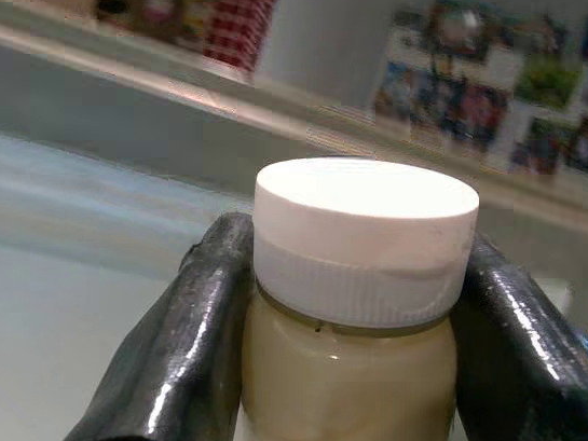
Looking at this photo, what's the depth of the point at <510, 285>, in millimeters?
66 mm
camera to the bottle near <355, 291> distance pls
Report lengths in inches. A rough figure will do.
2 in
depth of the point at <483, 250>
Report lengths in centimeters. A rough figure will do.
7 cm
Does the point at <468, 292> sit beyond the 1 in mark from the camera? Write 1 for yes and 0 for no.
1
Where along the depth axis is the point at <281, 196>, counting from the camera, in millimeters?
63 mm
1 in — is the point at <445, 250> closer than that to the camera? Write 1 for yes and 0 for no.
0
